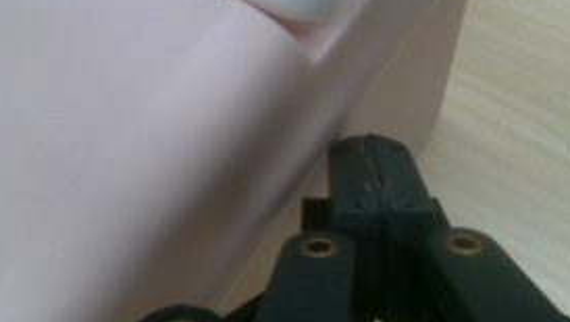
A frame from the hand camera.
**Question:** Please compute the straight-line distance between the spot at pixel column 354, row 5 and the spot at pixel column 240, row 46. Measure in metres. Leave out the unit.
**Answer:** 0.024

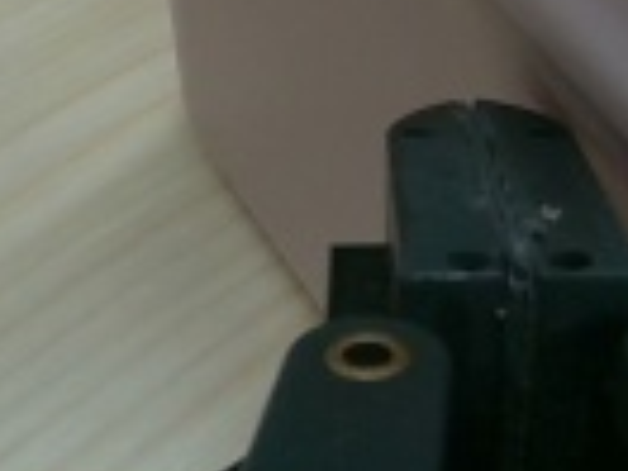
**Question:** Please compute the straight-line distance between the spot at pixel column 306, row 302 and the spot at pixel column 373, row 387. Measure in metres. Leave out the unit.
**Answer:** 0.142

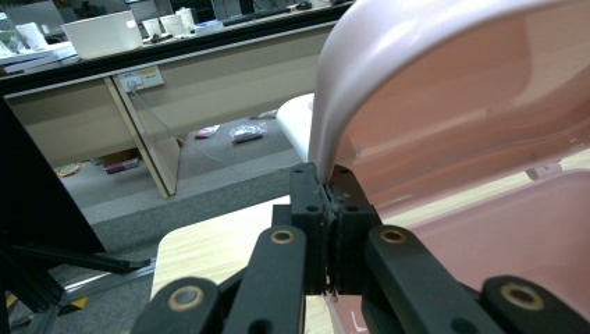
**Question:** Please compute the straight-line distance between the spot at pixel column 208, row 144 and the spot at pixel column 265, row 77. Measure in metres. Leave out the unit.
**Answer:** 0.827

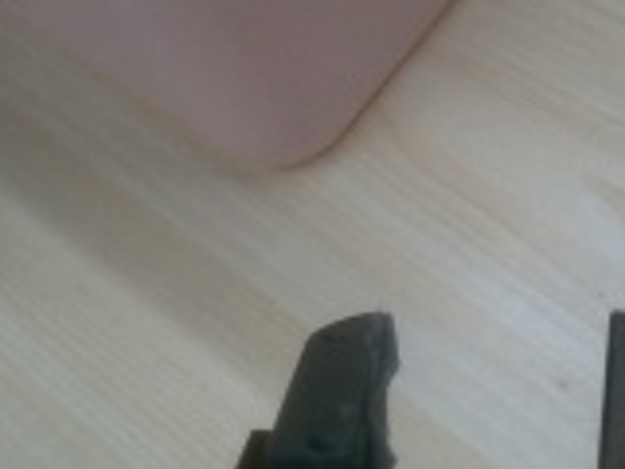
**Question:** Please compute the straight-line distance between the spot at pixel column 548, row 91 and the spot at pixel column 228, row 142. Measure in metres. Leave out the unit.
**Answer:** 0.081

